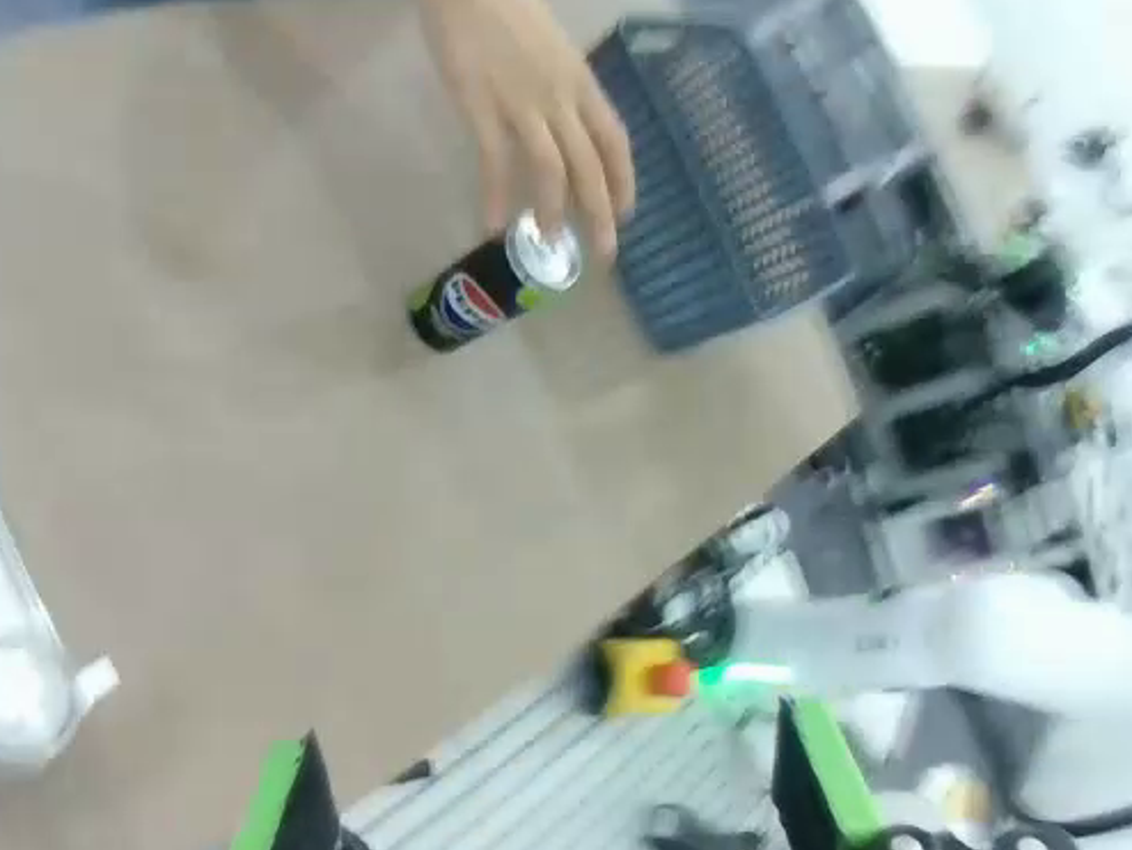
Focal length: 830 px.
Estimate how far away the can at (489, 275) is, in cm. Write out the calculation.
Actual size: about 5.5 cm
Opposite edges: (471, 249), (519, 317)
Size in the image = sqrt((519 - 471)^2 + (317 - 249)^2) = 83 px
Distance = focal length * actual size / size in the image = 830 * 5.5 / 83 = 55.0 cm
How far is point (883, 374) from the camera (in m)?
2.477
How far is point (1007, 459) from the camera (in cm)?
211.4
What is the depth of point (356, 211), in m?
0.605
